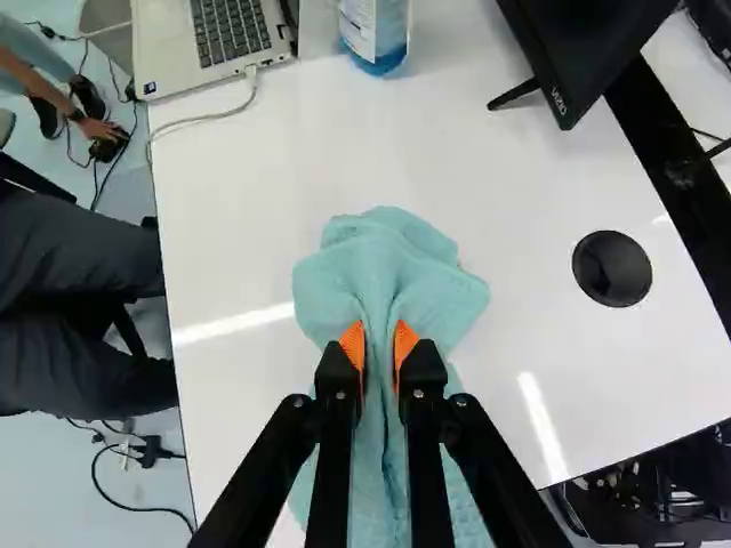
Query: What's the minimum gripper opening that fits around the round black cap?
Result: It measures about 8.9 cm.
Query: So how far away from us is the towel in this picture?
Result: 18.6 cm.
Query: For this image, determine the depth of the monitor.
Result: The camera is 24.4 cm from the monitor.
